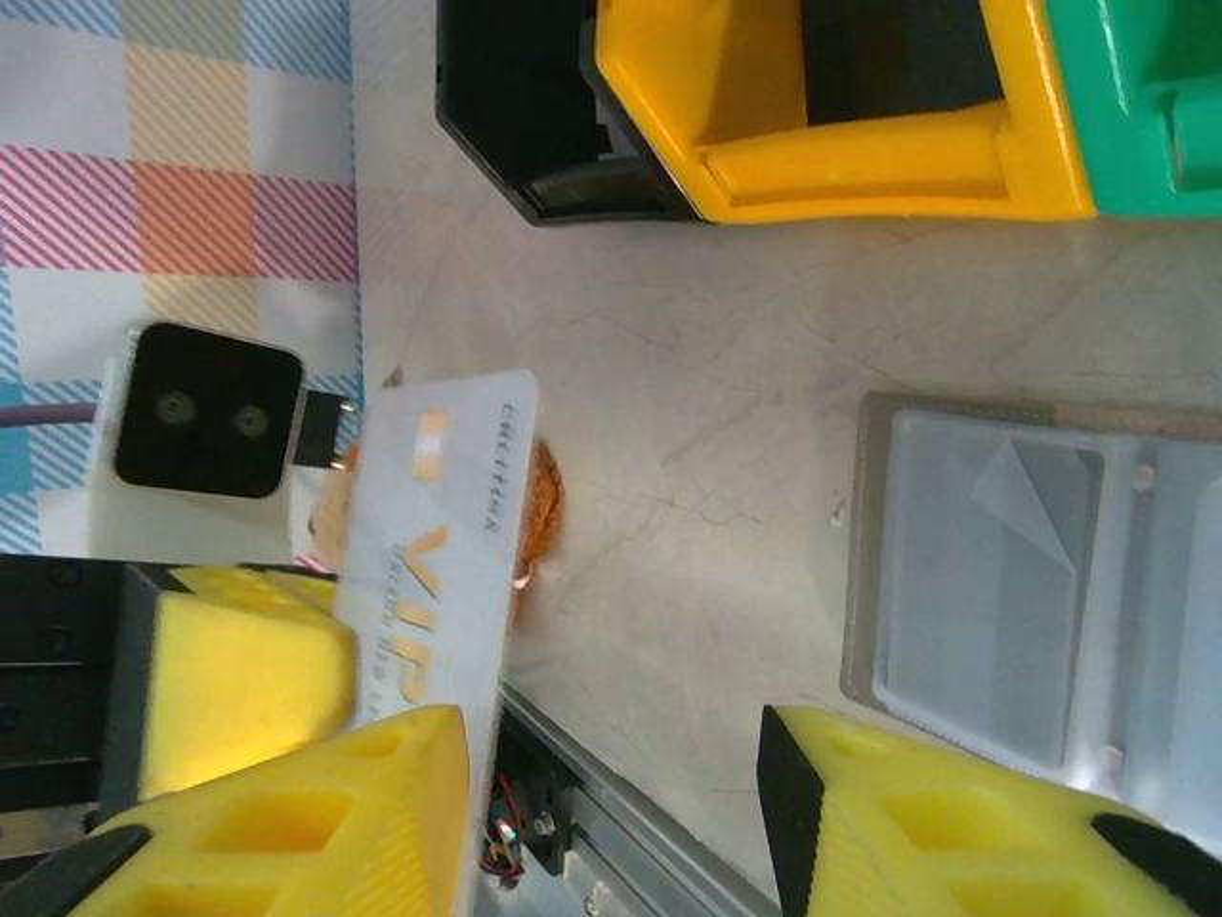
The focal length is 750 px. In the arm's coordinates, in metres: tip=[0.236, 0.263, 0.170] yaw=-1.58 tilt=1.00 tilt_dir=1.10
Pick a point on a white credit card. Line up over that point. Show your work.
White credit card: at (430, 556)
Where the gripper would land: (1118, 574)
Gap right in the picture: about -0.033 m
Gap up in the picture: about 0.020 m
Picture right, in the arm's axes = (cos(yaw), sin(yaw)) = (cos(-1.58), sin(-1.58)) = (-0.009, -1.000)
Picture up, in the arm's axes = (-sin(yaw), cos(yaw)) = (1.000, -0.009)
Move = gap right * picture right + gap up * picture up = -0.033 * (-0.009, -1.000) + 0.020 * (1.000, -0.009) = (0.020, 0.033) m
Goal = tip + move = (0.236, 0.263) + (0.020, 0.033) = (0.256, 0.296) m
Length of the move = sqrt(0.020^2 + 0.033^2) = 0.039 m
Lined up before the move (within 0.02 m)? 0.039 >= 0.02, so no
